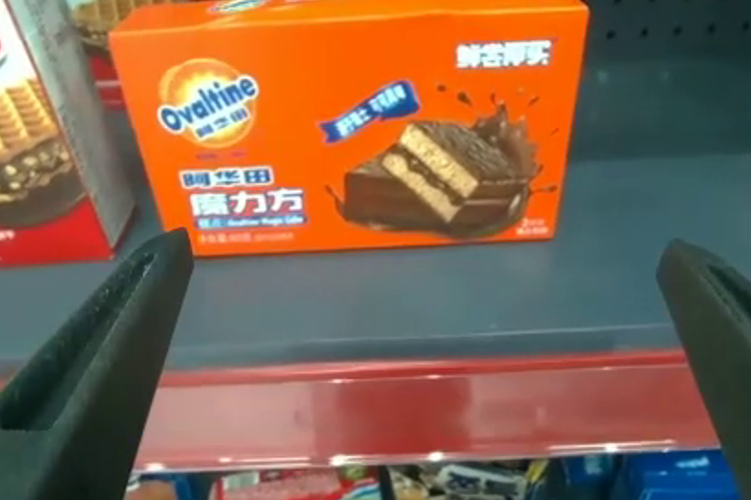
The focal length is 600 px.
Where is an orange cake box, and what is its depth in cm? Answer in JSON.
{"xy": [350, 118], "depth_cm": 23.4}
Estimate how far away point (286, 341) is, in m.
0.23
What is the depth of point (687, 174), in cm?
30.8
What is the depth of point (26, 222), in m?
0.26
